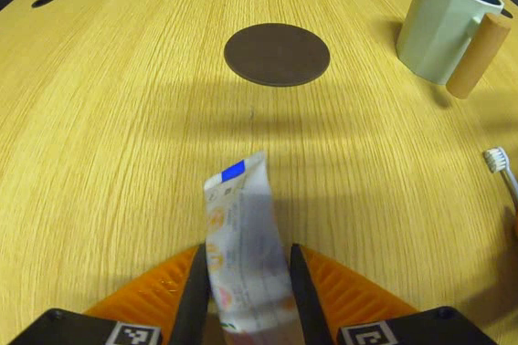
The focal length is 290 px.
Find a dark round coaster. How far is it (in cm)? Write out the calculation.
Pixel: (274, 52)
Opposite edges: (224, 54), (329, 54)
Apparent span = 329 - 224 = 105 px
Real span ~ 8.9 cm
Depth = focal length * real span / apparent span = 290 * 8.9 / 105 = 24.6 cm
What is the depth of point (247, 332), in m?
0.099
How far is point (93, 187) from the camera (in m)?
0.165
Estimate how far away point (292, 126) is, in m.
0.192
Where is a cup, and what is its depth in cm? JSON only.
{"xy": [453, 32], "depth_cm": 17.4}
